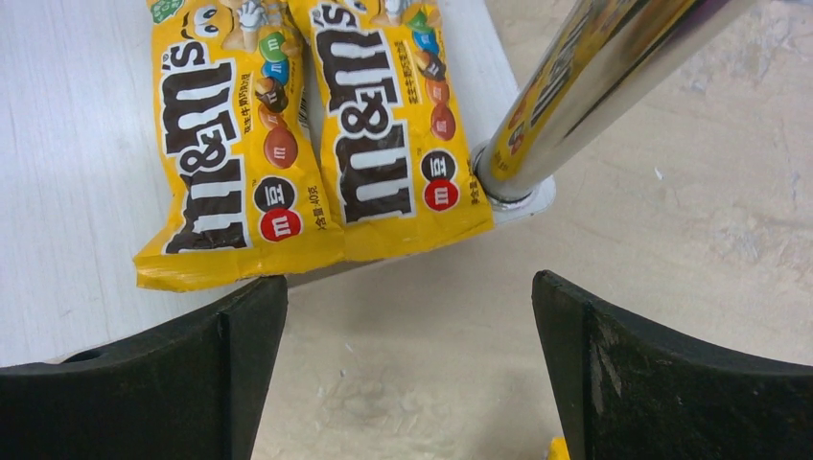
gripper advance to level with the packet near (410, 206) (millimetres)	17
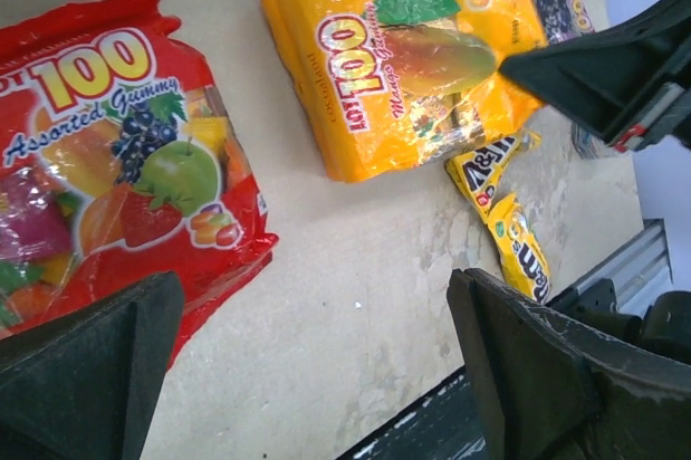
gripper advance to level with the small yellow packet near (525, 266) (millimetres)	178
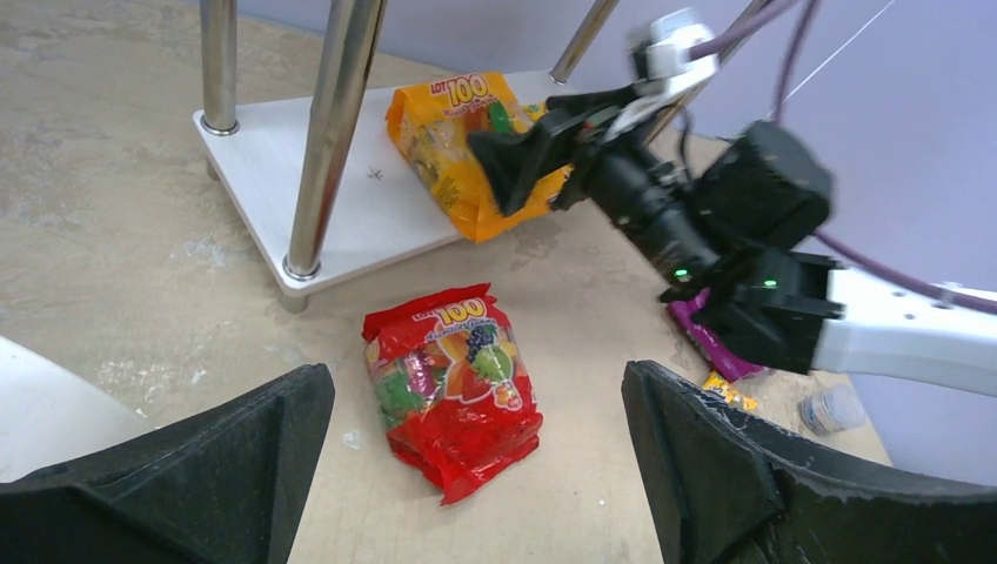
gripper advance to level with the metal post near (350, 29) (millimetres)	168
